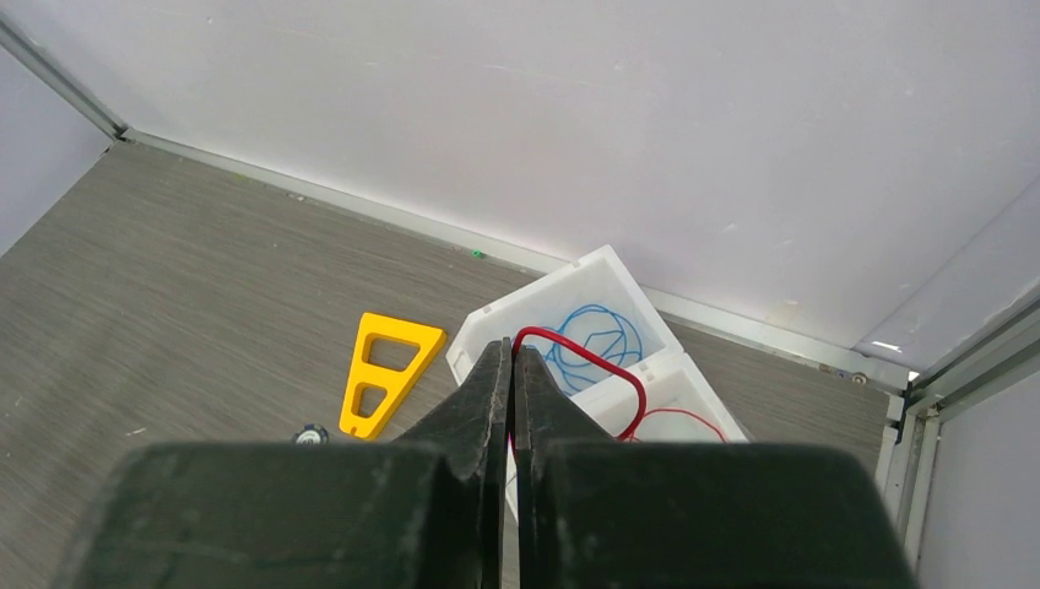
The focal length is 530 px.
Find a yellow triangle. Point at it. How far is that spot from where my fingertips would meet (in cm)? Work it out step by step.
Where the fingertips would meet: at (512, 356), depth ≈ 14.9 cm
Yellow triangle: at (380, 328), depth ≈ 55.6 cm
Forward = object depth - fingertip depth = 55.6 - 14.9 = 40.7 cm
Right of the fingertips ≈ -14.6 cm
Down from the fingertips ≈ 1.7 cm
Total distance = sqrt(forward^2 + right^2 + down^2) = sqrt(40.7^2 + (-14.6)^2 + 1.7^2) = 43.3 cm
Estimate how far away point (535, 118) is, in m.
0.411
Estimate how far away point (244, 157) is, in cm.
75.4
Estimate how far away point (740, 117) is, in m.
0.326
